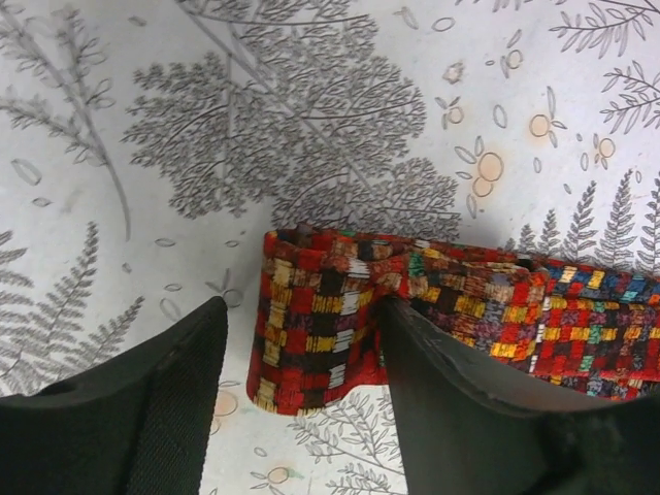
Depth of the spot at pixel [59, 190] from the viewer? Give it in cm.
The camera is 12.7 centimetres from the spot at pixel [59, 190].
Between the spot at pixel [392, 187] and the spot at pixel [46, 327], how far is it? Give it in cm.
The distance is about 12.3 centimetres.
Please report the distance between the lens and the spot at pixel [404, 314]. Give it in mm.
Looks like 126 millimetres.
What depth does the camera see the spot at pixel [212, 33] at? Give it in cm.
Its depth is about 12.9 centimetres.
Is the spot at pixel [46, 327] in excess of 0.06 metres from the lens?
yes
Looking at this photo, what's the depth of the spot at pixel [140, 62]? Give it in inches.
That's 4.9 inches.
